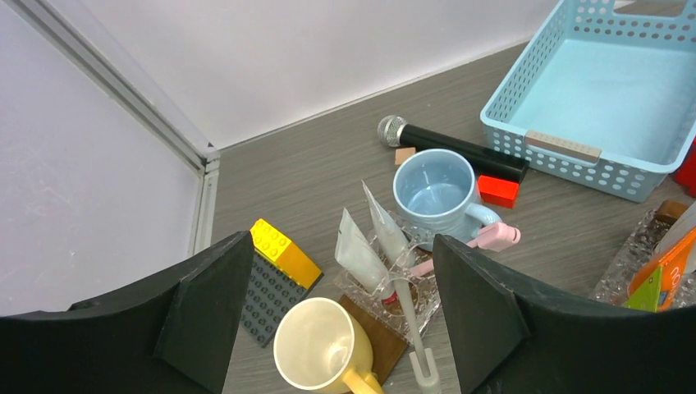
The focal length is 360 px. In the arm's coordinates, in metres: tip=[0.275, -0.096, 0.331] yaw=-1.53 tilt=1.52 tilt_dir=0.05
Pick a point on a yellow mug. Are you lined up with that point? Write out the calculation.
Yellow mug: pixel (322, 348)
Spot straight below the gripper: (409, 345)
Offset right in the image ≈ -0.113 m
Offset up in the image ≈ 0.033 m
Image right, in the arm's axes = (cos(yaw), sin(yaw)) = (cos(-1.53), sin(-1.53)) = (0.041, -0.999)
Image up, in the arm's axes = (-sin(yaw), cos(yaw)) = (0.999, 0.041)
Move = offset right × image right + offset up × image up = -0.113 × (0.041, -0.999) + 0.033 × (0.999, 0.041) = (0.028, 0.114) m
Target = tip + move = (0.275, -0.096) + (0.028, 0.114) = (0.303, 0.018) m
Length of the move = √(0.028² + 0.114²) = 0.117 m
Lined up (within 0.02 m)? 0.117 ≥ 0.02, so no
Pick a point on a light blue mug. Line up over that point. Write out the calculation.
Light blue mug: pixel (436, 190)
Spot straight below the gripper: (409, 345)
Offset right in the image ≈ 0.043 m
Offset up in the image ≈ 0.216 m
Image right, in the arm's axes = (cos(yaw), sin(yaw)) = (cos(-1.53), sin(-1.53)) = (0.041, -0.999)
Image up, in the arm's axes = (-sin(yaw), cos(yaw)) = (0.999, 0.041)
Move = offset right × image right + offset up × image up = 0.043 × (0.041, -0.999) + 0.216 × (0.999, 0.041) = (0.218, -0.034) m
Target = tip + move = (0.275, -0.096) + (0.218, -0.034) = (0.493, -0.130) m
Length of the move = √(0.218² + (-0.034)²) = 0.221 m
Lined up to begin with (within 0.02 m)? 0.221 ≥ 0.02, so no
